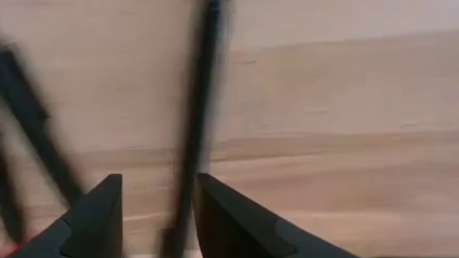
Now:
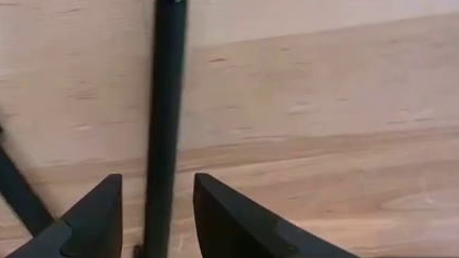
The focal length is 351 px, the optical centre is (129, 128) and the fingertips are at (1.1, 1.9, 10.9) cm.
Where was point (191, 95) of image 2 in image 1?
[225, 93]
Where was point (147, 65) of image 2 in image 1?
[185, 65]
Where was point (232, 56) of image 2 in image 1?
[262, 60]
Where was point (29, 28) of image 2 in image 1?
[84, 26]
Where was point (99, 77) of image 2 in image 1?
[144, 73]
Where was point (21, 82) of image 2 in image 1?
[72, 74]
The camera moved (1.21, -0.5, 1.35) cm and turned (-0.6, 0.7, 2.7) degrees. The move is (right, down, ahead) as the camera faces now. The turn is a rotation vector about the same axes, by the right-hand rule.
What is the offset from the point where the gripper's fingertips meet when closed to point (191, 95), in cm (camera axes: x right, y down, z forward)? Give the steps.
Same point in image 1: (225, 93)
Lens distortion: small
With the camera's turn undone = (225, 93) rotated by (0.6, -0.7, -2.7) degrees = (219, 85)
Shift in x = 219 − 191 = 28 px
Pixels from centre = 219 − 129 = 90 px
Depth = (focal length × move right − pixels from centre × move ahead) ÷ shift = (351 × 1.21 − 90 × 1.35) ÷ 28 = (424.71 − 121.5) ÷ 28 = 303.21 ÷ 28 = 10.8 cm
Right of the camera = (x − centre x) × depth ÷ focal length = (191 − 129) × 10.8 ÷ 351 = 1.9 cm
Down from the camera = (y − centre y) × depth ÷ focal length = (95 − 128) × 10.8 ÷ 351 = -1.0 cm
From the fingertips = (right, down, depth) − fingertips = (1.9, -1.0, 10.8) − (1.1, 1.9, 10.9) = (0.8, -2.9, -0.1) cm
Between the fingers? no
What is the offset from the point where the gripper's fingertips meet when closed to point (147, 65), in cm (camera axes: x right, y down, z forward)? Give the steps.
Same point in image 1: (185, 65)
Lens distortion: small
With the camera's turn undone = (185, 65) rotated by (0.6, -0.7, -2.7) degrees = (178, 59)
Shift in x = 178 − 147 = 31 px
Pixels from centre = 178 − 129 = 49 px
Depth = (focal length × move right − pixels from centre × move ahead) ÷ shift = (351 × 1.21 − 49 × 1.35) ÷ 31 = (424.71 − 66.15) ÷ 31 = 358.56 ÷ 31 = 11.6 cm
Right of the camera = (x − centre x) × depth ÷ focal length = (147 − 129) × 11.6 ÷ 351 = 0.6 cm
Down from the camera = (y − centre y) × depth ÷ focal length = (65 − 128) × 11.6 ÷ 351 = -2.1 cm
From the fingertips = (right, down, depth) − fingertips = (0.6, -2.1, 11.6) − (1.1, 1.9, 10.9) = (-0.5, -4.0, 0.7) cm
Between the fingers? no
